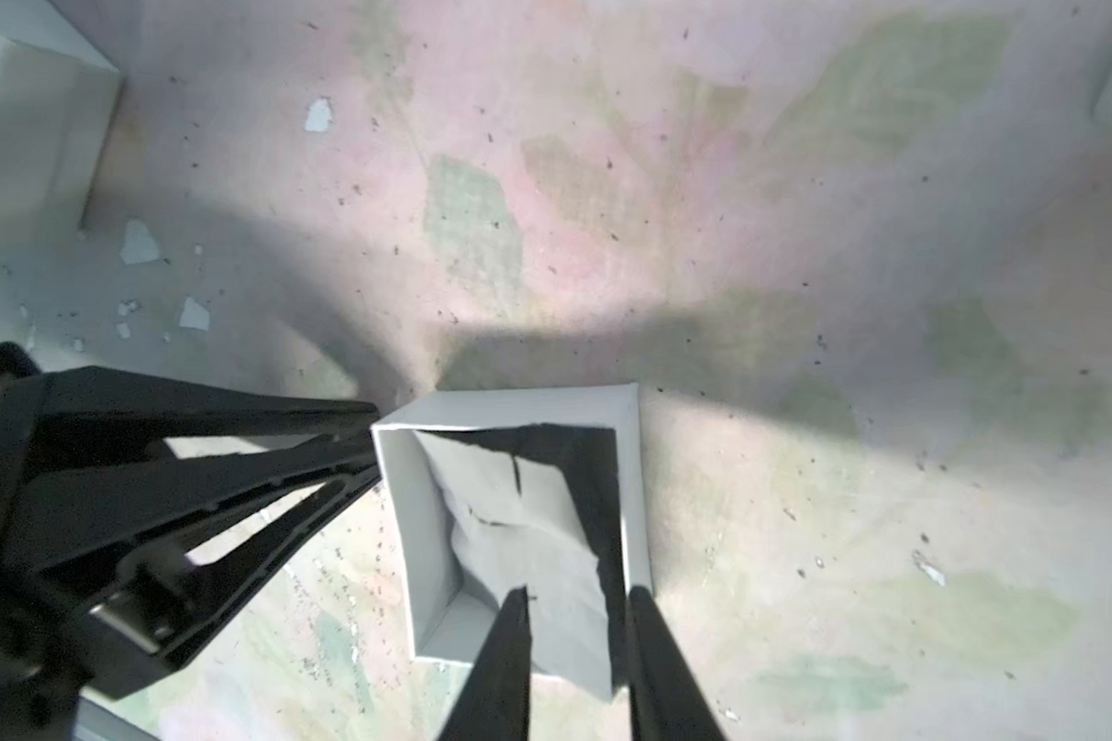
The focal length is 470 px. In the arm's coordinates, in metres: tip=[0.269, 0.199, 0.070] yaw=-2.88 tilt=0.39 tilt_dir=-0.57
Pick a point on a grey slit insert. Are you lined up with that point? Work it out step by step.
Grey slit insert: pixel (521, 523)
Going straight down, the gripper lands at: (620, 474)
Error right in the image ≈ -0.021 m
Error up in the image ≈ -0.002 m
Image right, in the arm's axes = (cos(yaw), sin(yaw)) = (cos(-2.88), sin(-2.88)) = (-0.966, -0.259)
Image up, in the arm's axes = (-sin(yaw), cos(yaw)) = (0.259, -0.966)
Move = error right × image right + error up × image up = -0.021 × (-0.966, -0.259) + (-0.002) × (0.259, -0.966) = (0.020, 0.007) m
New position = tip + move = (0.269, 0.199) + (0.020, 0.007) = (0.289, 0.206) m
Length of the move = √(0.020² + 0.007²) = 0.021 m
Lined up (within 0.02 m)? 0.021 ≥ 0.02, so no
